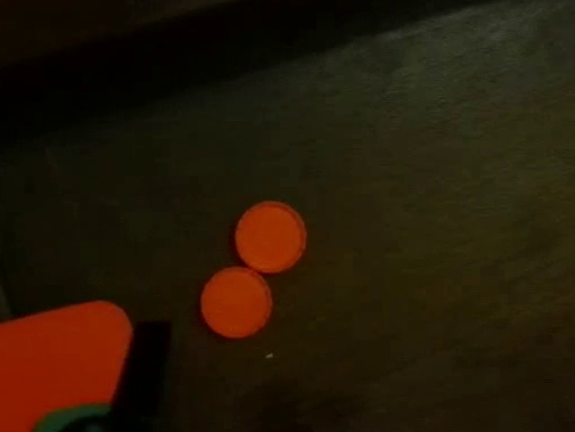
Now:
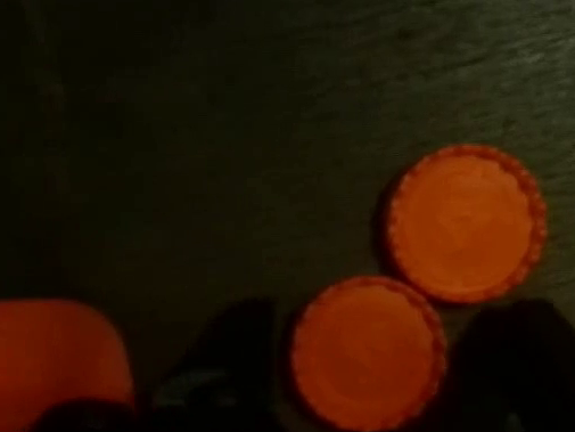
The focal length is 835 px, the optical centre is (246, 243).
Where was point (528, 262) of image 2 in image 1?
[301, 250]
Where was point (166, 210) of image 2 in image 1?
[134, 251]
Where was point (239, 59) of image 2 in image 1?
[157, 178]
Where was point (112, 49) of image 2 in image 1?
[98, 182]
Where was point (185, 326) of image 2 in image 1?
[151, 302]
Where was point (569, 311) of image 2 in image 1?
[325, 266]
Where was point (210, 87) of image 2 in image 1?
[145, 192]
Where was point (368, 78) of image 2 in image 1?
[217, 176]
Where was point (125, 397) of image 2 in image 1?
[130, 338]
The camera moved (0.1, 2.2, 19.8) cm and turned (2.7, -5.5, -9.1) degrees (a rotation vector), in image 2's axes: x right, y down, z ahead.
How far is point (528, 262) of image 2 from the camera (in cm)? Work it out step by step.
Same point in image 1: (301, 250)
Lens distortion: small
Without the rotation = (301, 250) rotated by (-2.7, 5.5, 9.1) degrees = (377, 305)
Parallax in x = 377 - 528 = -151 px
Pixels from centre = 377 - 246 = 131 px
Depth = (focal length × move right - pixels from centre × move ahead) / parallax = (835 × 0.1 - 131 × 19.8) / (-151) = (83.5 - 2593.8) / (-151) = -2510.3 / (-151) = 16.6 cm
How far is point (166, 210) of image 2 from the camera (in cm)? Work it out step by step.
Same point in image 1: (134, 251)
Lens distortion: small
Without the rotation = (134, 251) rotated by (-2.7, 5.5, 9.1) degrees = (211, 279)
Parallax in y = 279 - 210 = 69 px
Pixels from centre = 279 - 243 = 36 px
Depth = (focal length × move down - pixels from centre × move ahead) / parallax = (835 × 2.2 - 36 × 19.8) / 69 = (1837 - 712.8) / 69 = 1124.2 / 69 = 16.3 cm
